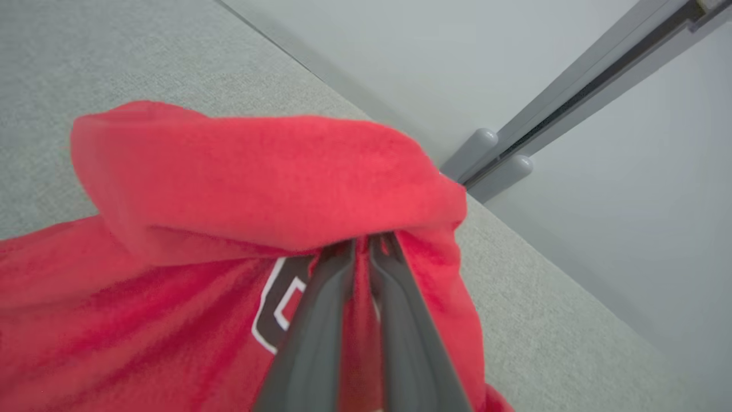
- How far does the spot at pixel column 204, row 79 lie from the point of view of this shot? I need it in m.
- approx. 0.232m
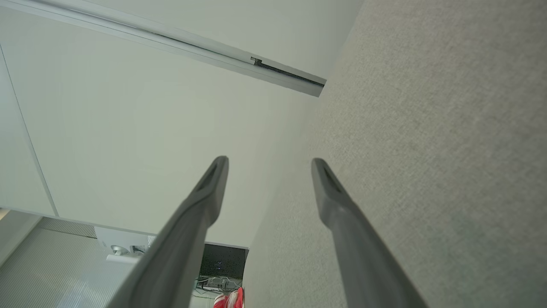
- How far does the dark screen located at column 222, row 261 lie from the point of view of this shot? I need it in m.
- approx. 2.237m
